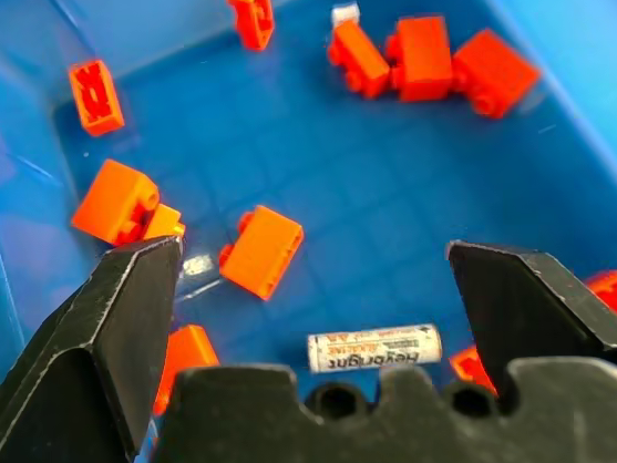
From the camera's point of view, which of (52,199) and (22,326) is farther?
(52,199)

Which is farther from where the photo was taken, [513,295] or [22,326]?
[22,326]

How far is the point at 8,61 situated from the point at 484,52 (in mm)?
193

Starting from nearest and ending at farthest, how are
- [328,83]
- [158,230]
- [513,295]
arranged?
1. [513,295]
2. [158,230]
3. [328,83]

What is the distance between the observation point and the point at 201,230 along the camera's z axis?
0.588 feet

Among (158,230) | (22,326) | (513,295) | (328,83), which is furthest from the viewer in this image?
(328,83)

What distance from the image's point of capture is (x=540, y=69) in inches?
7.19

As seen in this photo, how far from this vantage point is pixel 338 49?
0.189 meters

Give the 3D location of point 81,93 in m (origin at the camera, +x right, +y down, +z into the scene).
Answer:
(-0.100, -0.061, 0.187)

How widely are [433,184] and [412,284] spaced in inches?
1.68

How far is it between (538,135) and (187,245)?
150 millimetres

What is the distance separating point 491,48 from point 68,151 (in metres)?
0.184

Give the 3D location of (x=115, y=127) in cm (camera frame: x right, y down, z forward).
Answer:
(-8.6, -4.6, 19.0)

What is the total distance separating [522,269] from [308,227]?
0.111 m

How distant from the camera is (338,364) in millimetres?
153

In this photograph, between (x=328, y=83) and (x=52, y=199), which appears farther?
(x=328, y=83)

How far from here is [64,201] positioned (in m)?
0.173

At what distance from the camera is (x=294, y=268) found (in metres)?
0.174

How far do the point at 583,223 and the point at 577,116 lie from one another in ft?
0.143

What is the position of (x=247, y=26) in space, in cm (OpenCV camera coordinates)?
(-2.7, -9.0, 19.2)

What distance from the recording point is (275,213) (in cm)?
16.6

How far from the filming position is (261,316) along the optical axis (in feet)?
0.551

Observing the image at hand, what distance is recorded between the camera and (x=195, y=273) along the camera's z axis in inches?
6.83
